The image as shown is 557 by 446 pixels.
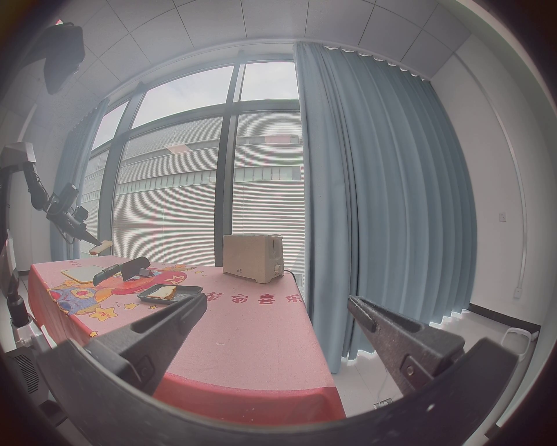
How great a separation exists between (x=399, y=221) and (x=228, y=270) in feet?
2.427

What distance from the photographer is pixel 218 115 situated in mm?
1014

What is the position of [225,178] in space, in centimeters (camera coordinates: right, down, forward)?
(-37.1, -29.9, 97.4)

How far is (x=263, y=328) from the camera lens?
0.789 ft

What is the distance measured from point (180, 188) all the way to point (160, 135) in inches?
26.82

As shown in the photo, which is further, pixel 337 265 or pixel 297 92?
pixel 297 92

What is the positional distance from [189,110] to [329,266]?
164.4cm

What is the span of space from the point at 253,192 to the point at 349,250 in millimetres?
690

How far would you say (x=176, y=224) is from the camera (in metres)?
1.040

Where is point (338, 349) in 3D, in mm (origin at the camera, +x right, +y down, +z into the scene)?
(298, 644, 594)

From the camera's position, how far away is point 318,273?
0.667 metres

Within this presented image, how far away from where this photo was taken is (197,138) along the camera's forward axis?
1044 millimetres

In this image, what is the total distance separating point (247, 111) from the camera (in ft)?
3.267

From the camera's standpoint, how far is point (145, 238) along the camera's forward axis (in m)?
1.070

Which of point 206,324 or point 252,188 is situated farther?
point 252,188

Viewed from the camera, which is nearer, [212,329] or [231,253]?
[212,329]

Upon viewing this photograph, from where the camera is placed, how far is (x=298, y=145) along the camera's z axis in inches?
38.03

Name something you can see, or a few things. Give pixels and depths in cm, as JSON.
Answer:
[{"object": "toaster", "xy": [251, 257], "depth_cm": 51.8}]
